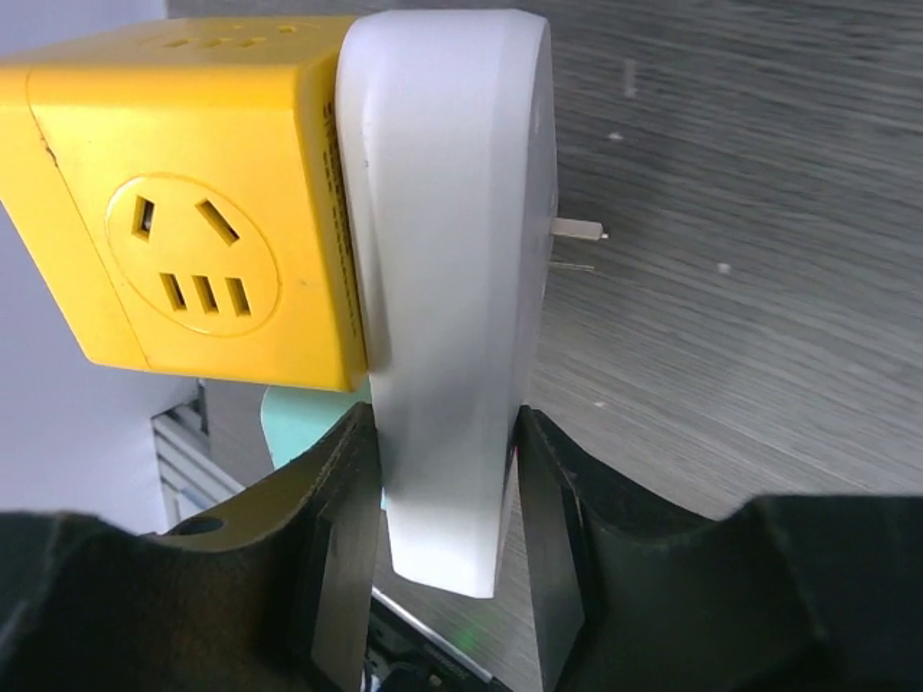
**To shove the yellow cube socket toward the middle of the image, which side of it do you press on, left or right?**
left

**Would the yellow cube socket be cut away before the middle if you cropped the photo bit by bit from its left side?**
yes

